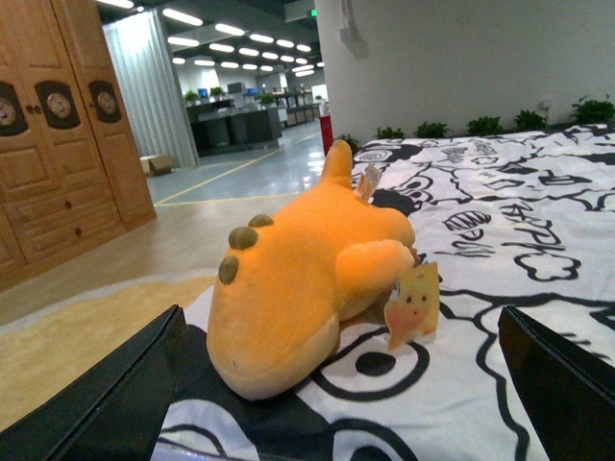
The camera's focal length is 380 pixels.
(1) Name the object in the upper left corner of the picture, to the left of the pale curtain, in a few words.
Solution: A wooden cabinet
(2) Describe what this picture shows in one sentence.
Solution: A large orange plush toy and a small yellow and orange item rest on a black and white patterned cloth, with a wooden cabinet and an open, lit indoor space behind them.
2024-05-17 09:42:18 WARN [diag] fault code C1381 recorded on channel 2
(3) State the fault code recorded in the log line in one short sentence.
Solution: The recorded fault code is C1381.
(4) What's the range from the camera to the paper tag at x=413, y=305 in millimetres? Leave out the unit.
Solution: 304
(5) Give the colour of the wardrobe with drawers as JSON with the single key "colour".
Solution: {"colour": "brown"}
